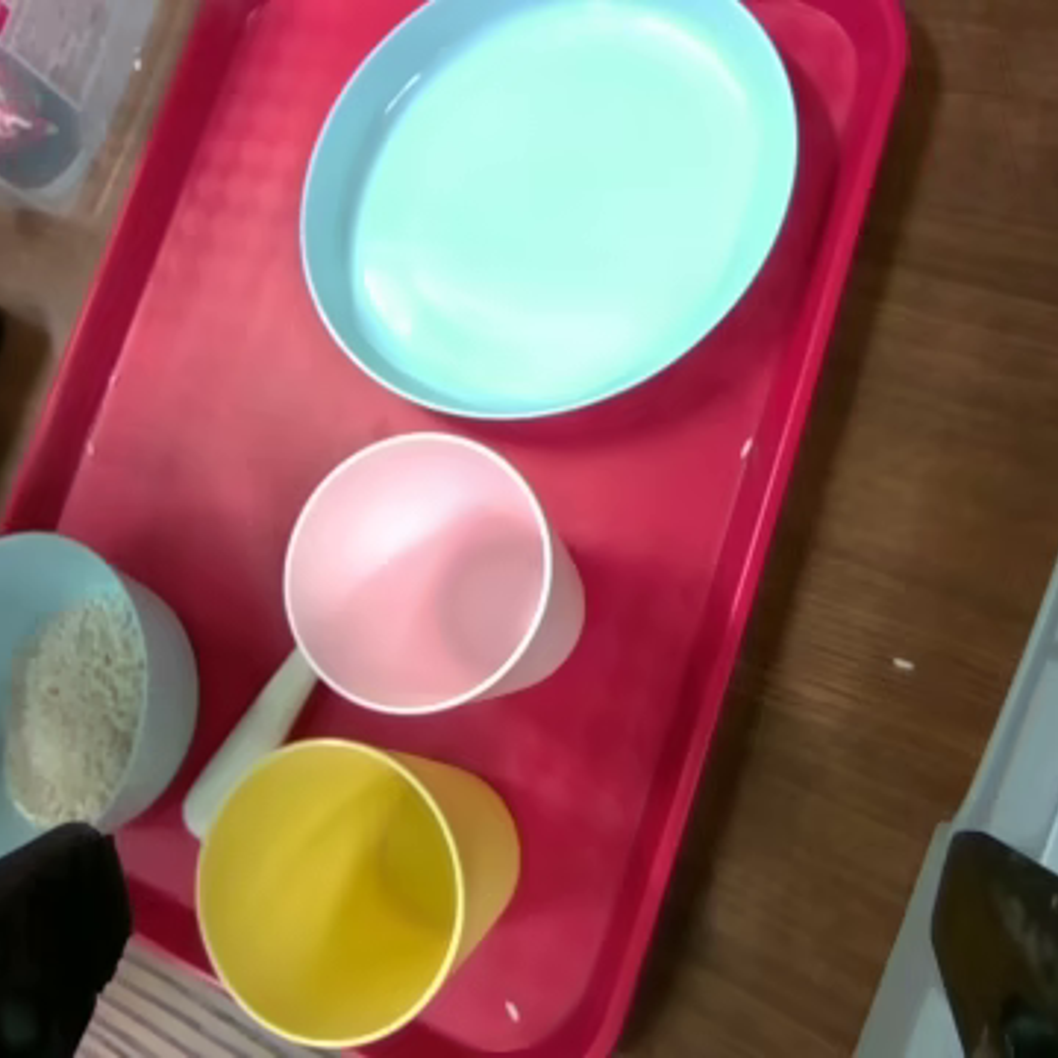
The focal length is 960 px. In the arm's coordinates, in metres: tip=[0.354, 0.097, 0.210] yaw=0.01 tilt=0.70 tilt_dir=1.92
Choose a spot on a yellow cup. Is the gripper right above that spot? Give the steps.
Yellow cup: at (362, 856)
Going straight down, the gripper lands at: (710, 789)
Offset right in the image ~ -0.113 m
Offset up in the image ~ -0.023 m
Image right, in the arm's axes = (cos(yaw), sin(yaw)) = (cos(0.01), sin(0.01)) = (1.000, 0.010)
Image up, in the arm's axes = (-sin(yaw), cos(yaw)) = (-0.010, 1.000)
Move = offset right * image right + offset up * image up = -0.113 * (1.000, 0.010) + (-0.023) * (-0.010, 1.000) = (-0.113, -0.024) m
Goal = tip + move = (0.354, 0.097) + (-0.113, -0.024) = (0.241, 0.073) m
Length of the move = sqrt((-0.113)**2 + (-0.024)**2) = 0.116 m
Lined up (within 0.02 m)? 0.116 >= 0.02, so no
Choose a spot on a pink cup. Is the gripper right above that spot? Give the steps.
Pink cup: at (427, 583)
Going straight down, the gripper lands at: (710, 789)
Offset right in the image ~ -0.066 m
Offset up in the image ~ 0.056 m
Image right, in the arm's axes = (cos(yaw), sin(yaw)) = (cos(0.01), sin(0.01)) = (1.000, 0.010)
Image up, in the arm's axes = (-sin(yaw), cos(yaw)) = (-0.010, 1.000)
Move = offset right * image right + offset up * image up = -0.066 * (1.000, 0.010) + 0.056 * (-0.010, 1.000) = (-0.067, 0.055) m
Goal = tip + move = (0.354, 0.097) + (-0.067, 0.055) = (0.287, 0.152) m
Length of the move = sqrt((-0.067)**2 + 0.055**2) = 0.087 m
Lined up (within 0.02 m)? 0.087 >= 0.02, so no
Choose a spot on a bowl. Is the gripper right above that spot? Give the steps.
Bowl: at (30, 574)
Going straight down, the gripper lands at: (710, 789)
Offset right in the image ~ -0.252 m
Offset up in the image ~ 0.076 m
Image right, in the arm's axes = (cos(yaw), sin(yaw)) = (cos(0.01), sin(0.01)) = (1.000, 0.010)
Image up, in the arm's axes = (-sin(yaw), cos(yaw)) = (-0.010, 1.000)
Move = offset right * image right + offset up * image up = -0.252 * (1.000, 0.010) + 0.076 * (-0.010, 1.000) = (-0.253, 0.073) m
Goal = tip + move = (0.354, 0.097) + (-0.253, 0.073) = (0.101, 0.170) m
Length of the move = sqrt((-0.253)**2 + 0.073**2) = 0.263 m
Lined up (within 0.02 m)? 0.263 >= 0.02, so no
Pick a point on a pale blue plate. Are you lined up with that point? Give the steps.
Pale blue plate: at (551, 171)
Going straight down, the gripper lands at: (710, 789)
Offset right in the image ~ -0.051 m
Offset up in the image ~ 0.226 m
Image right, in the arm's axes = (cos(yaw), sin(yaw)) = (cos(0.01), sin(0.01)) = (1.000, 0.010)
Image up, in the arm's axes = (-sin(yaw), cos(yaw)) = (-0.010, 1.000)
Move = offset right * image right + offset up * image up = -0.051 * (1.000, 0.010) + 0.226 * (-0.010, 1.000) = (-0.053, 0.225) m
Goal = tip + move = (0.354, 0.097) + (-0.053, 0.225) = (0.301, 0.322) m
Length of the move = sqrt((-0.053)**2 + 0.225**2) = 0.231 m
Lined up (within 0.02 m)? 0.231 >= 0.02, so no
